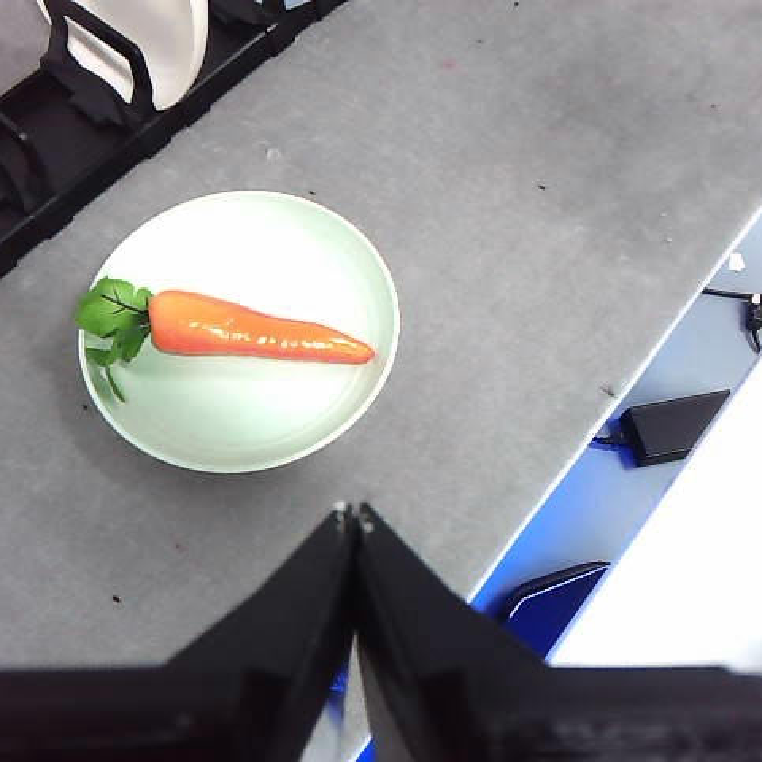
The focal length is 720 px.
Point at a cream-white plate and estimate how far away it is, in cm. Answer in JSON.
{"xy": [262, 250], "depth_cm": 49.4}
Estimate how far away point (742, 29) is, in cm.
58.2
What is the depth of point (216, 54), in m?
0.558
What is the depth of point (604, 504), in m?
1.297
